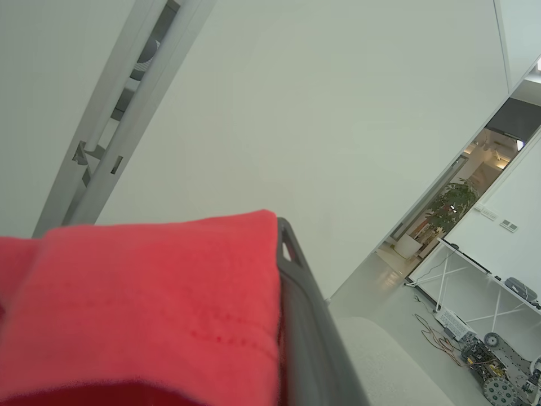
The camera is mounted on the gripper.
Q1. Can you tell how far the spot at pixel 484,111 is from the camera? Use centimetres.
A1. 96.2 cm

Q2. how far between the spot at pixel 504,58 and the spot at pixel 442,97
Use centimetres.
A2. 27.6 cm

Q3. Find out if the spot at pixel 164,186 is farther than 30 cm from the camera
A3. Yes

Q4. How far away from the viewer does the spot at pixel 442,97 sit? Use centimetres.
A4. 79.2 cm

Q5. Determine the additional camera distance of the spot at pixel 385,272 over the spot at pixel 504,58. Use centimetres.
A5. 261.4 cm

